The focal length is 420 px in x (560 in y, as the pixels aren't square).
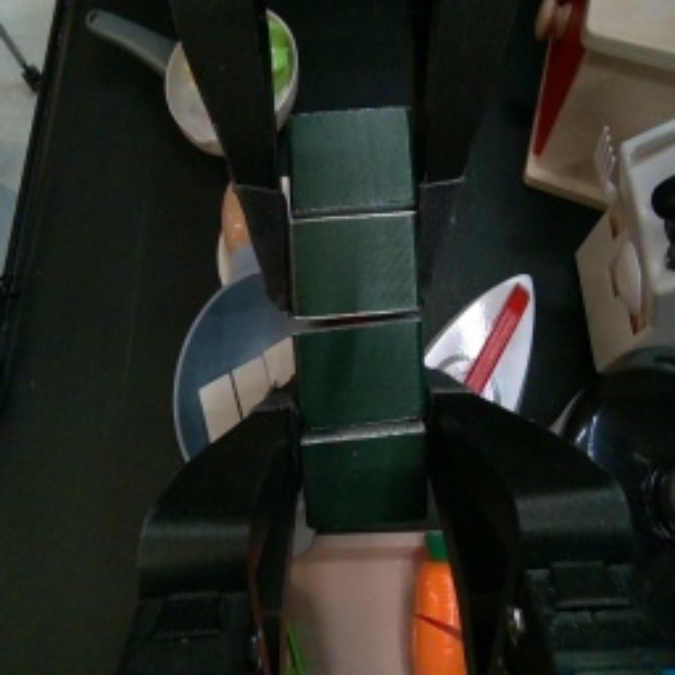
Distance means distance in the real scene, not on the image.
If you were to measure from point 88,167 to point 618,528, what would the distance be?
45.3 cm

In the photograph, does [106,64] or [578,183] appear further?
[106,64]

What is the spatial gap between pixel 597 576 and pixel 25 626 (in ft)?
1.138

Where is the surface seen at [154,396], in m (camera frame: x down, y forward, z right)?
(0.036, 0.321, -0.144)

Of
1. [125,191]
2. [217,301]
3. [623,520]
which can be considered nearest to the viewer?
[623,520]

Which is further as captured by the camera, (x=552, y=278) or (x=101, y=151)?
(x=101, y=151)

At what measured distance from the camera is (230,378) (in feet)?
0.911

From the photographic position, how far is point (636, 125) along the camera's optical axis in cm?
27.5

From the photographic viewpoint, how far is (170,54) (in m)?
0.377

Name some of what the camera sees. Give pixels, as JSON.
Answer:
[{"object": "roll", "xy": [357, 238]}]

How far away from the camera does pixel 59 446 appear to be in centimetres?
31.1

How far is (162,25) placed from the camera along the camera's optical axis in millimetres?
435

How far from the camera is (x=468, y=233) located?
13.44 inches

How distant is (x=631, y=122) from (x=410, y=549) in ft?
0.852

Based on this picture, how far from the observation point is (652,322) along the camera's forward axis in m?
0.225

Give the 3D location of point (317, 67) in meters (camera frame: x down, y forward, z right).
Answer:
(-0.197, 0.404, -0.022)

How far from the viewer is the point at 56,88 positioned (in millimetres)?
422

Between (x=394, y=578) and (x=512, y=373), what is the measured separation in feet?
0.413
